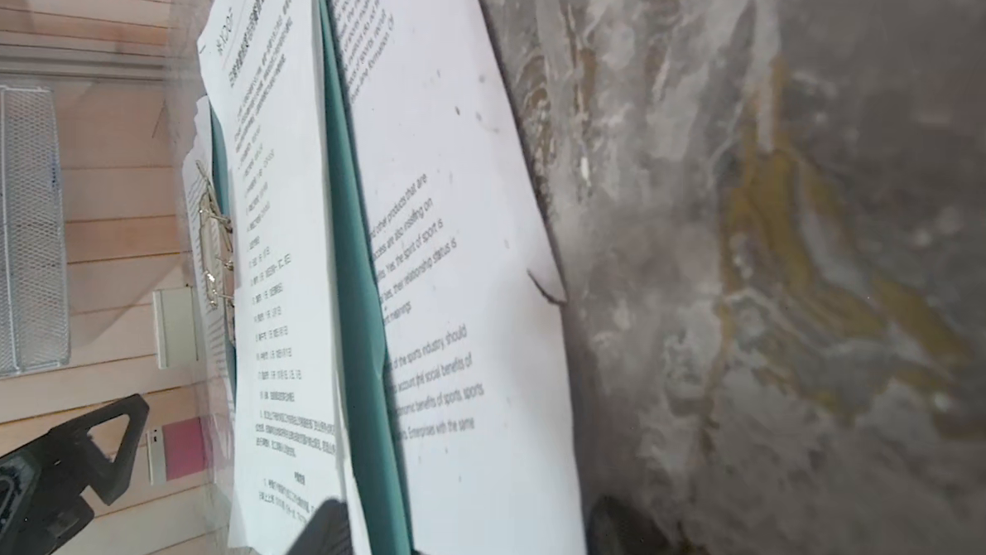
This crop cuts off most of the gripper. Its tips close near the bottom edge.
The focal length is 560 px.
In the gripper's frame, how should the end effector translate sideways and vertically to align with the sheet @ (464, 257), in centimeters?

Left 0.1 centimeters; up 2.1 centimeters

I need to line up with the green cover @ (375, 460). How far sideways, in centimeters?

Left 2.9 centimeters

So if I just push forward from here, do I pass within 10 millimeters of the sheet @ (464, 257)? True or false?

False

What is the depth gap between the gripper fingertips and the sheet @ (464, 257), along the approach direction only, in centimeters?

About 4.9 centimeters

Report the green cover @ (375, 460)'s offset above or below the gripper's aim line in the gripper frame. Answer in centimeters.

Down 5.7 centimeters

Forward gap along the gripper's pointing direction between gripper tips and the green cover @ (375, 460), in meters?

About 0.063 meters

